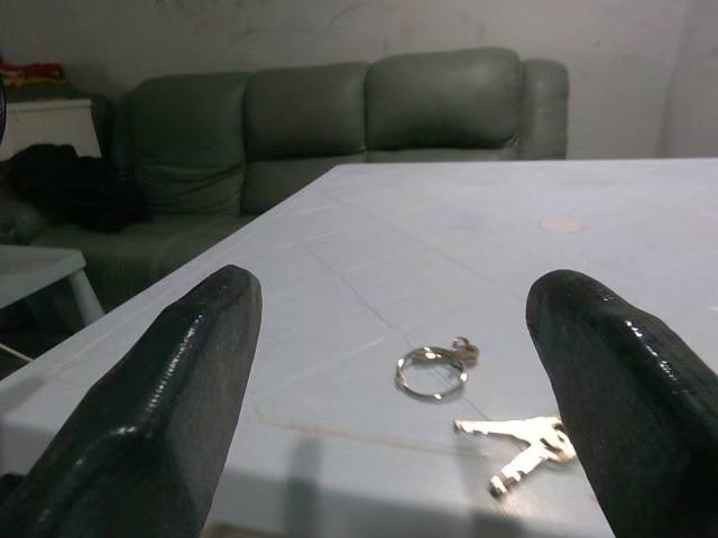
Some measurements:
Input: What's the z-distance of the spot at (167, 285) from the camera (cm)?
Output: I'd estimate 42 cm.
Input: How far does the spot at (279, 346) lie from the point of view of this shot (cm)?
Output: Estimated at 32 cm.
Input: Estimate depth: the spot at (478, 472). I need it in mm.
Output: I'd estimate 209 mm.
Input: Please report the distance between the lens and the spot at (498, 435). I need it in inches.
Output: The spot at (498, 435) sits about 9 in away.
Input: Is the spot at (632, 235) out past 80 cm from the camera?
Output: no
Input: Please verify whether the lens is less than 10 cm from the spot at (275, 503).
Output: no
